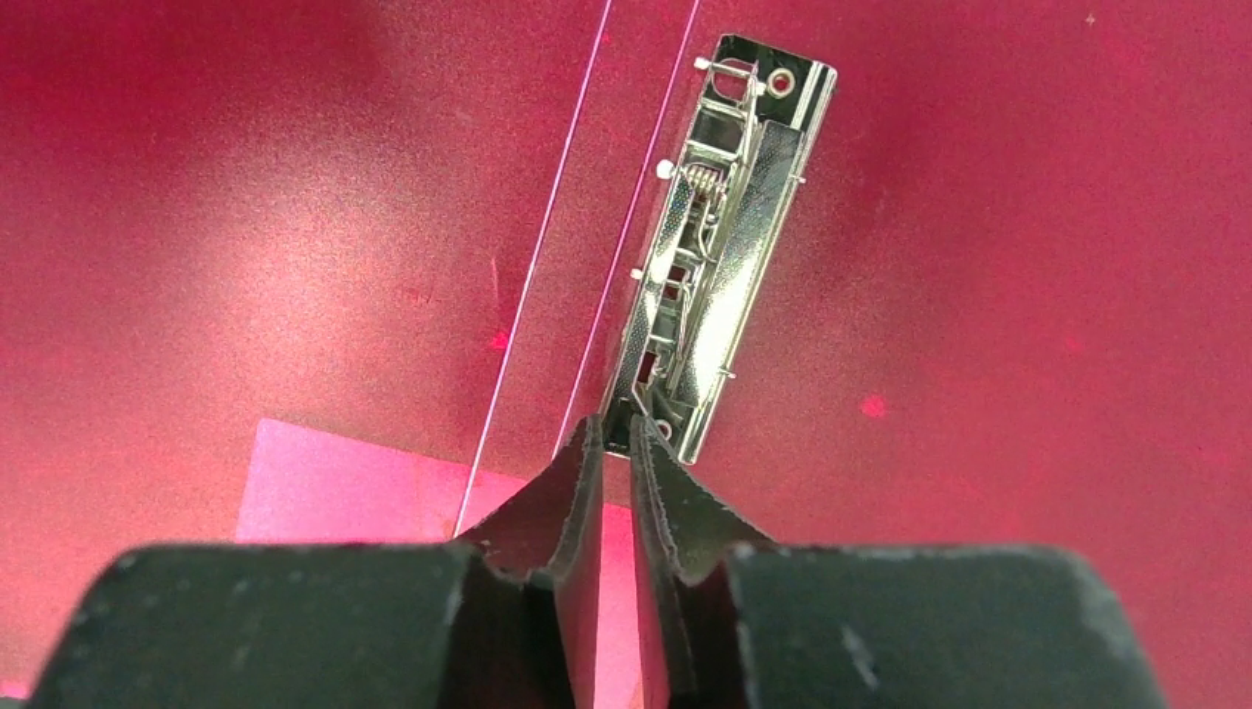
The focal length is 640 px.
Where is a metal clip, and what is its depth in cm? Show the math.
Pixel: (733, 177)
Edge pixels: (655, 236), (762, 274)
Span in pixels = √((762 − 655)² + (274 − 236)²) = 114 px
True span ≈ 2.7 cm
Depth = focal length × true span / span in pixels = 640 × 2.7 / 114 = 15.2 cm
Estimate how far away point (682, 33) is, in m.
0.14
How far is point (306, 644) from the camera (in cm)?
3.0
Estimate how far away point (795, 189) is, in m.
0.15
